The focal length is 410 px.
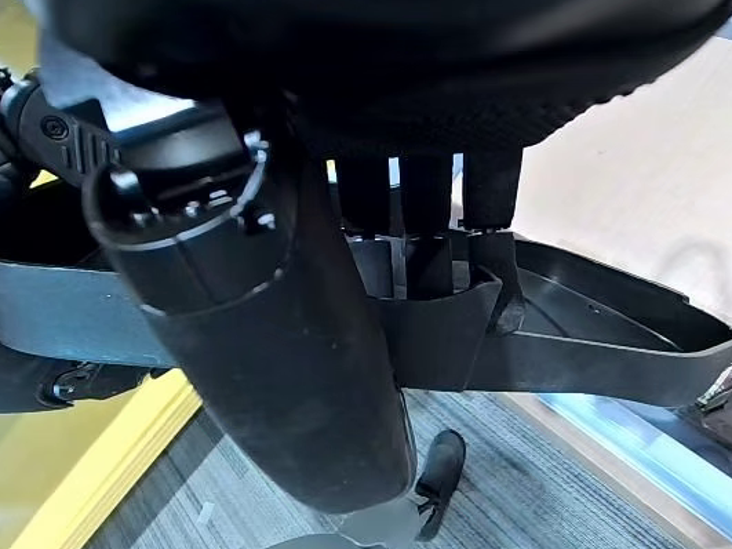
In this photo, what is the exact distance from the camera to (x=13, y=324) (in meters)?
0.11

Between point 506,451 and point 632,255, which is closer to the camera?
point 632,255

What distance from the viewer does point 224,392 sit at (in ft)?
0.25

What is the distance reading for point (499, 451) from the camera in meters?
0.70

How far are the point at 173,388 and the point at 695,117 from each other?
0.84 m

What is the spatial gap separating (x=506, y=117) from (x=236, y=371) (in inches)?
2.38

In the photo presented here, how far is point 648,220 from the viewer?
0.38 m

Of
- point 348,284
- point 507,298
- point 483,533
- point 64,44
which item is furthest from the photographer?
point 483,533

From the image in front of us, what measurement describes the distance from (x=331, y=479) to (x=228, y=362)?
43mm

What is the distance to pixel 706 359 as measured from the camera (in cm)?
13.4

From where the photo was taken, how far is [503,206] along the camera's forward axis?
0.397 feet

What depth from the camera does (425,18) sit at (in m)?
0.05

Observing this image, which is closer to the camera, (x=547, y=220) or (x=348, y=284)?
(x=348, y=284)

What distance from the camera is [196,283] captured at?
0.06 metres

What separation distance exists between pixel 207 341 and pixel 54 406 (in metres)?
0.17

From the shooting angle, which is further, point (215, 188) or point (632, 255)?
point (632, 255)

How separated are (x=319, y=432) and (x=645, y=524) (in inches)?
28.68

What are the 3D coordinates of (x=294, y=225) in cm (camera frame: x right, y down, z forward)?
(-1.2, -0.8, 6.7)

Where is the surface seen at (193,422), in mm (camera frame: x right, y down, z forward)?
(-408, 349, 979)

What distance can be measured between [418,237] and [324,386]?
0.176ft

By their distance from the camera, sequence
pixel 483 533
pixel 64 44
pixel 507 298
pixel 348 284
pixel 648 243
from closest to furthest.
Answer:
pixel 64 44, pixel 348 284, pixel 507 298, pixel 648 243, pixel 483 533

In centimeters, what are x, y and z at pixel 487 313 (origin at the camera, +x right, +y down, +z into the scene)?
(3.2, 1.0, 11.1)

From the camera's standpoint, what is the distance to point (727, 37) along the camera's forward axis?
393 millimetres
